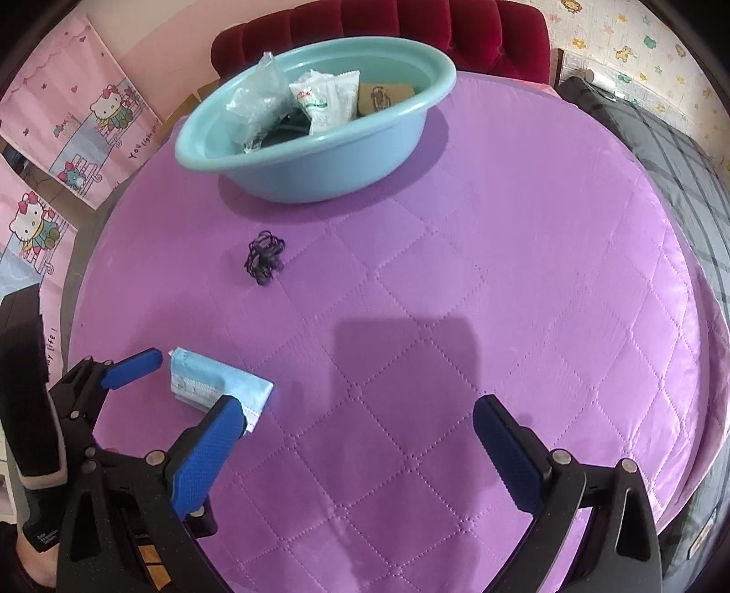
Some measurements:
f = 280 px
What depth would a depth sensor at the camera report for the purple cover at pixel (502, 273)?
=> 183 mm
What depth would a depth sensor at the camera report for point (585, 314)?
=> 157 mm
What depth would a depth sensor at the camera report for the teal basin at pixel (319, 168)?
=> 178 mm
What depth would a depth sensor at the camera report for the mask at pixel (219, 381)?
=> 170 mm
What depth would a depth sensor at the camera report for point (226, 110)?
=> 228 mm
